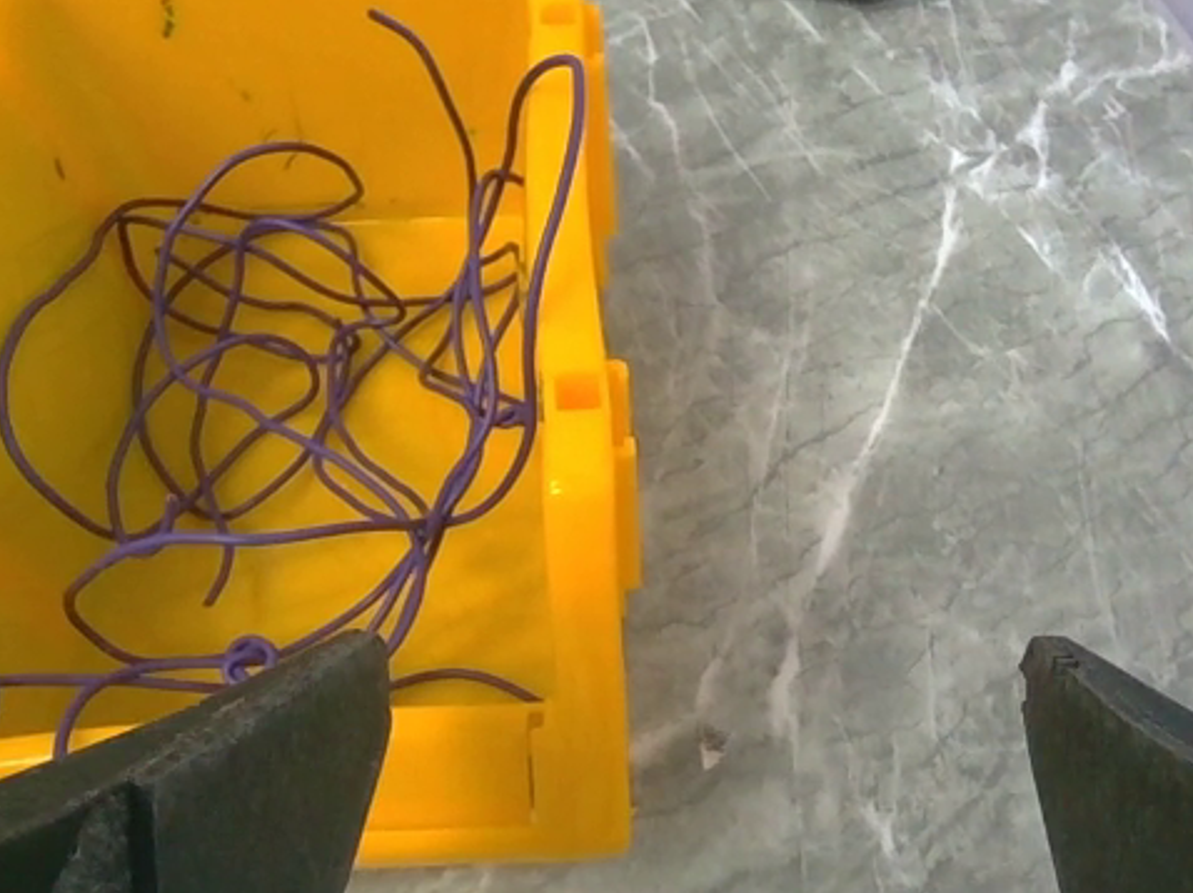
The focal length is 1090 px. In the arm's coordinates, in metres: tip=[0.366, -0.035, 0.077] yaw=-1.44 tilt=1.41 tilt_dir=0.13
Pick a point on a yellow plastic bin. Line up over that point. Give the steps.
Yellow plastic bin: at (126, 53)
Going straight down, the gripper lands at: (710, 807)
Error right in the image ≈ -0.123 m
Error up in the image ≈ 0.137 m
Image right, in the arm's axes = (cos(yaw), sin(yaw)) = (cos(-1.44), sin(-1.44)) = (0.130, -0.991)
Image up, in the arm's axes = (-sin(yaw), cos(yaw)) = (0.991, 0.130)
Move = error right * image right + error up * image up = -0.123 * (0.130, -0.991) + 0.137 * (0.991, 0.130) = (0.120, 0.140) m
Goal = tip + move = (0.366, -0.035) + (0.120, 0.140) = (0.486, 0.105) m
Length of the move = sqrt(0.120^2 + 0.140^2) = 0.184 m
Lined up before moving (within 0.02 m)? 0.184 >= 0.02, so no
